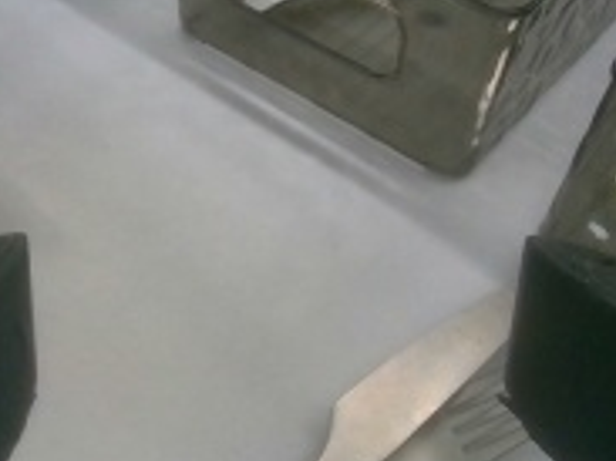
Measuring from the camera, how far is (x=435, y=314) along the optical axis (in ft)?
0.83

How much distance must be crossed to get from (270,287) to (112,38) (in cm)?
15.5

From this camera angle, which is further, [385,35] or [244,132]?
[385,35]

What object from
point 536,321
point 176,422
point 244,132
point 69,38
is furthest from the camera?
point 69,38

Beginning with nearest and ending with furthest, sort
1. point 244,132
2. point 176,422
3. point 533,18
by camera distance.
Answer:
point 176,422, point 533,18, point 244,132

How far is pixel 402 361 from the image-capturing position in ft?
0.76

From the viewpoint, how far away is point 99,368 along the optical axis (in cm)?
22.9

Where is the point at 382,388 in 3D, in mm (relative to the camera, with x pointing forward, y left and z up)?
(222, -21, -47)

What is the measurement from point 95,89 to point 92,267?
0.10 m

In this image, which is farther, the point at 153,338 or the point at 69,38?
the point at 69,38

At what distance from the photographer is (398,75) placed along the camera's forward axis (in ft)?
0.88

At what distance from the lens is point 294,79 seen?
1.007 ft

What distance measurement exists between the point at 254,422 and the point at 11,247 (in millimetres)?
146

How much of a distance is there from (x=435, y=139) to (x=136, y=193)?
0.374 ft

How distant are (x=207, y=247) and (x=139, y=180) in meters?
0.04

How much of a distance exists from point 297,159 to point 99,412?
0.13 meters

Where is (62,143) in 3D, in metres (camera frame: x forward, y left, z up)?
(0.288, 0.101, 0.036)

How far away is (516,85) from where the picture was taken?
0.27m

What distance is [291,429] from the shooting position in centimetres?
22.3

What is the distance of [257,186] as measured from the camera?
0.28 m

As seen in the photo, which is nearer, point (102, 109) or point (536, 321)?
point (536, 321)

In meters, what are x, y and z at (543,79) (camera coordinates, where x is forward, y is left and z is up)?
(0.304, -0.091, 0.060)

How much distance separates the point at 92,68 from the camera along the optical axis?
0.32m
